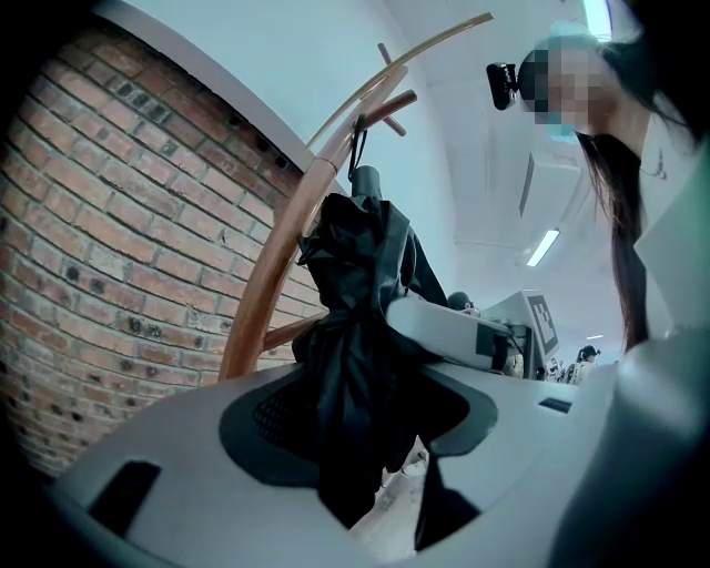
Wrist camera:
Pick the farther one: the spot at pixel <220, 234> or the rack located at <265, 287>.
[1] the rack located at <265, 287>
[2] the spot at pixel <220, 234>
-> [2]
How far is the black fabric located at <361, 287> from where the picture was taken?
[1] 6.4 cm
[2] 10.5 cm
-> [2]
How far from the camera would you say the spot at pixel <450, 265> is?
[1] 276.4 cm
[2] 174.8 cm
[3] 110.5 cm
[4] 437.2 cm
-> [1]
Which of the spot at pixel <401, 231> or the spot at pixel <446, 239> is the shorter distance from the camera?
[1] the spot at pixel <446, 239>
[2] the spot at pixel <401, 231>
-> [2]
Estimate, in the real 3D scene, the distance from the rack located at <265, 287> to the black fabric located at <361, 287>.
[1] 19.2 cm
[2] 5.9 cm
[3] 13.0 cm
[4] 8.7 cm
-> [4]
